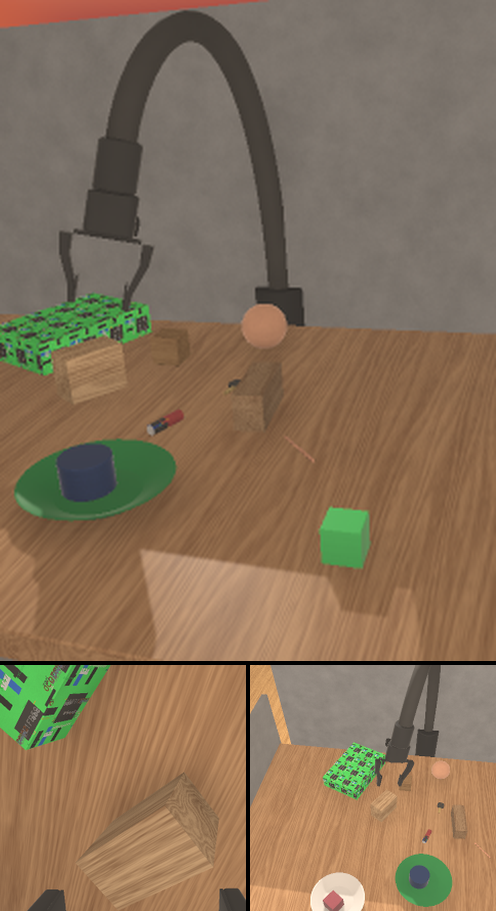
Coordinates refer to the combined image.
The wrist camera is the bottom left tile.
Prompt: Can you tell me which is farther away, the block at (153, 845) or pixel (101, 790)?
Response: It would be pixel (101, 790).

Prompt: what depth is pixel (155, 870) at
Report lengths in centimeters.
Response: Pixel (155, 870) sits about 16 centimeters away.

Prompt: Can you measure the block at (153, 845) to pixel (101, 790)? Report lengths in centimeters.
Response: Straight line: 9 centimeters.

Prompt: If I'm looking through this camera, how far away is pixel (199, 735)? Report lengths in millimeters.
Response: It's roughly 183 millimeters from the lens.

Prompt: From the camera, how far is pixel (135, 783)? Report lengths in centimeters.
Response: The depth is 22 centimeters.

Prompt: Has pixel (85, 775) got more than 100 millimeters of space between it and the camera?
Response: yes

